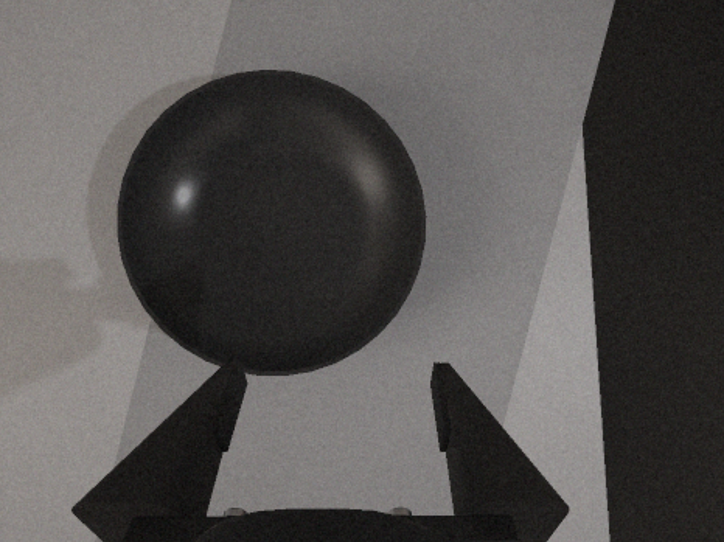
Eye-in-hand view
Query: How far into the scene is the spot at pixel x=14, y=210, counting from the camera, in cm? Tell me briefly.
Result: In this image, the depth of the spot at pixel x=14, y=210 is roughly 28.4 centimeters.
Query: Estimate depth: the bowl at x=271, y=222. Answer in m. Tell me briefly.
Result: Looking through the camera, the bowl at x=271, y=222 is about 0.282 meters away.
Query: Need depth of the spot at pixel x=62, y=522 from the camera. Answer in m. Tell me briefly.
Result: The spot at pixel x=62, y=522 lies at roughly 0.288 meters from the camera.
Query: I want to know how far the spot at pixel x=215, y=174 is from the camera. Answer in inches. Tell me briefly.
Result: Measured from the camera, the spot at pixel x=215, y=174 is 10.9 inches away.
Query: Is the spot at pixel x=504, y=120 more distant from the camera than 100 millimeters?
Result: Yes
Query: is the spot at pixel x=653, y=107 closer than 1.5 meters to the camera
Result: Yes
